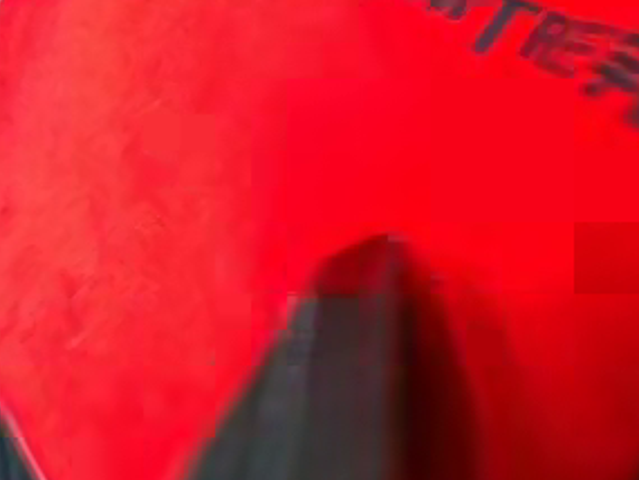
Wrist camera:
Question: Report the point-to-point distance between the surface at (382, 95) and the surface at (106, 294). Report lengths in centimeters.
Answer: 7.3 cm

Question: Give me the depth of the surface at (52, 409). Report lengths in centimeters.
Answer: 16.4 cm

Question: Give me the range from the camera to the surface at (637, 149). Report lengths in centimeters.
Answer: 7.5 cm

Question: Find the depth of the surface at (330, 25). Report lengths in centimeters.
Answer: 11.4 cm

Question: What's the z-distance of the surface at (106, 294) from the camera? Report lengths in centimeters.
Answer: 15.6 cm

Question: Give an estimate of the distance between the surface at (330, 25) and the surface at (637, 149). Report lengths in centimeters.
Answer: 5.1 cm

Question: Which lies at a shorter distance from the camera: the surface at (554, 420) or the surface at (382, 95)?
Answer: The surface at (554, 420)

